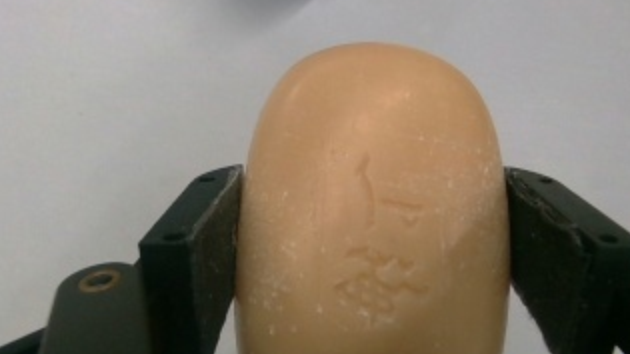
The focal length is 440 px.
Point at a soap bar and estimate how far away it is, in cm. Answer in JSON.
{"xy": [371, 291], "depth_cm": 7.6}
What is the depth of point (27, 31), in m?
0.21
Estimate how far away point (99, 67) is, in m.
0.21
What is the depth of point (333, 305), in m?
0.07
